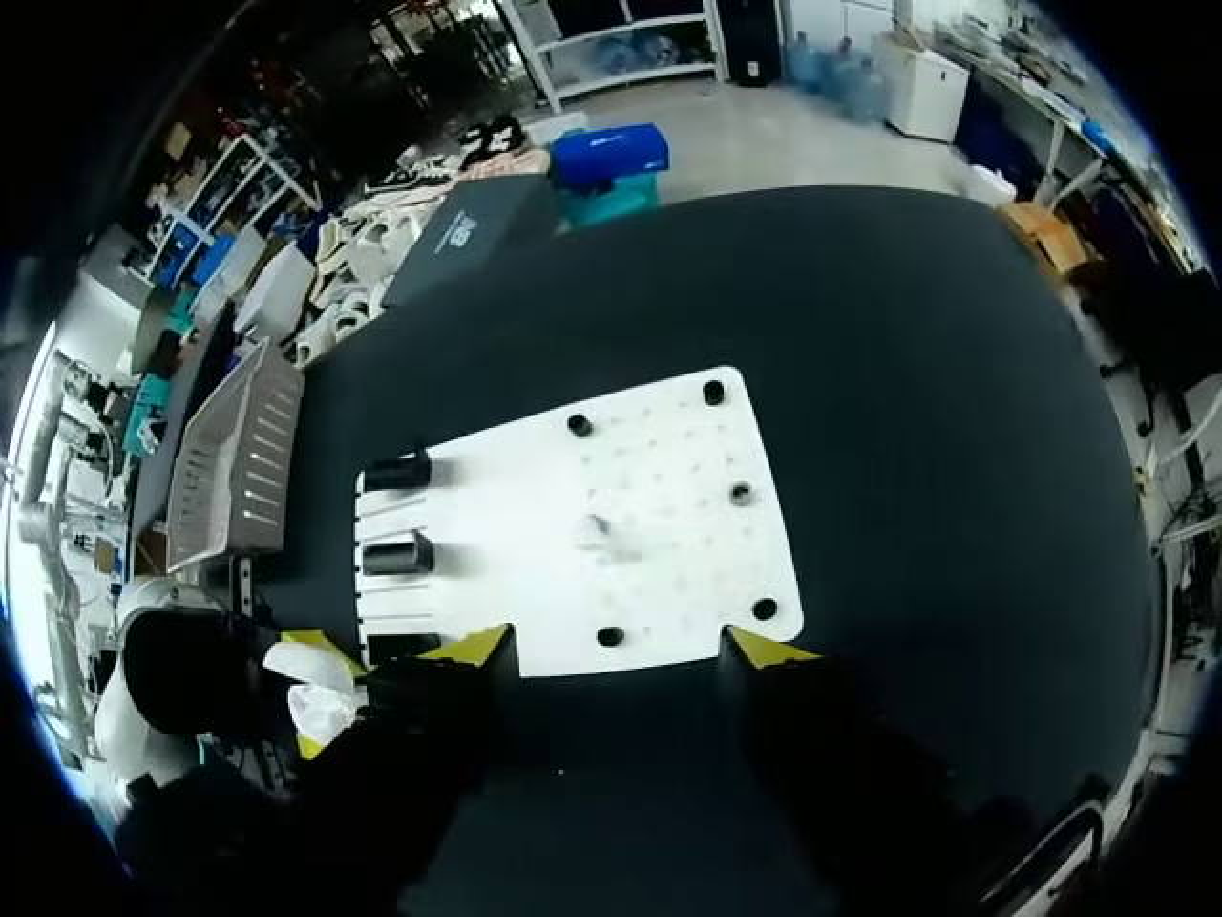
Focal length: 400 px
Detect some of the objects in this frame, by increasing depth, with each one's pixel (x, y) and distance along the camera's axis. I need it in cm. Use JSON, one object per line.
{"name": "white perforated board", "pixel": [623, 530], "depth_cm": 21.8}
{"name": "dark gray box", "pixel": [478, 222], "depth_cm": 55.5}
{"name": "blue bin", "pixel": [589, 159], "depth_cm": 88.2}
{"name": "teal bin", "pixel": [634, 193], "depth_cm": 93.8}

